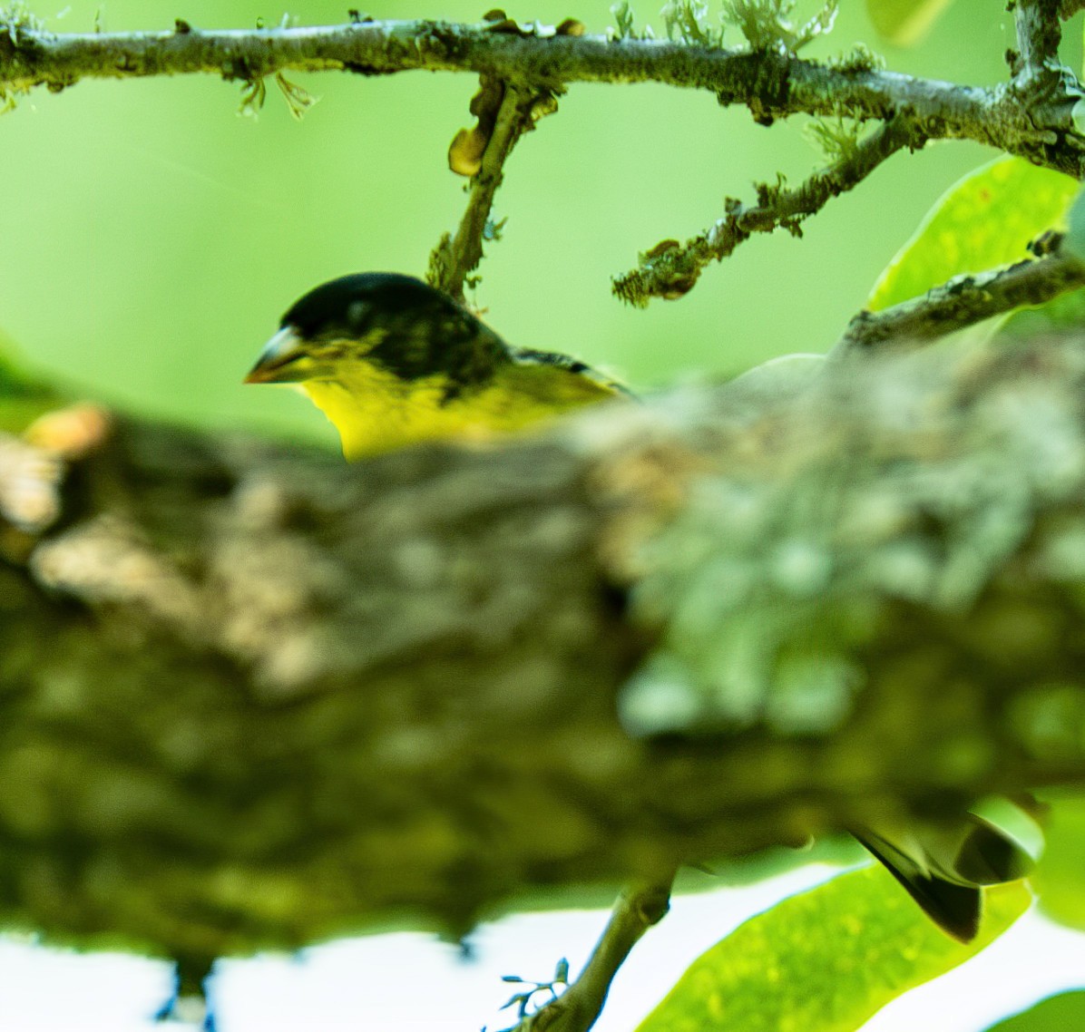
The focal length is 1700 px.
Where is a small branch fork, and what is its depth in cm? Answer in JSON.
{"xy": [762, 217], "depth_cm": 19.2}
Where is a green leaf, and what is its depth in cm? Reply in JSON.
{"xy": [975, 227], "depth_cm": 20.1}
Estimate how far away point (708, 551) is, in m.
0.116
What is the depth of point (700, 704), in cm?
11.3
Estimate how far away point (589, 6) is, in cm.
26.7
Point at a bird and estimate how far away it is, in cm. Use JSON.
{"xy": [500, 386], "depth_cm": 20.7}
